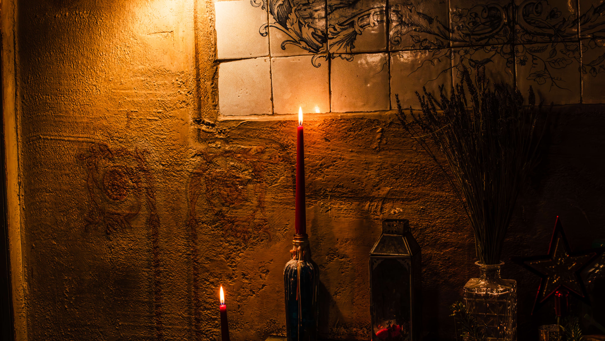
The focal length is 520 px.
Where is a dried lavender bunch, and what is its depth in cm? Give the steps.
Position in the image: (481, 150)
Endpoints: (465, 72), (499, 261)
Size in the image = √((499 − 465)² + (261 − 72)²) = 192 px
True size ≈ 41.6 cm
Depth = focal length × true size / size in the image = 520 × 41.6 / 192 = 112.7 cm
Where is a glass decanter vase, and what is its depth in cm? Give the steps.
Position in the image: (493, 303)
Endpoints: (478, 261), (504, 340)
Size in the image = √((504 − 478)² + (340 − 261)²) = 83 px
True size ≈ 17.4 cm
Depth = focal length × true size / size in the image = 520 × 17.4 / 83 = 109.0 cm
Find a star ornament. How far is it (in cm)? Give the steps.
Position in the image: (558, 267)
Endpoints: (532, 312), (560, 220)
Size in the image = √((560 − 532)² + (312 − 220)²) = 96 px
True size ≈ 20.1 cm
Depth = focal length × true size / size in the image = 520 × 20.1 / 96 = 108.9 cm
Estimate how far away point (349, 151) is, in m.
1.293
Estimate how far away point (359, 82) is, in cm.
128.0
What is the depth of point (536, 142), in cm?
120.0
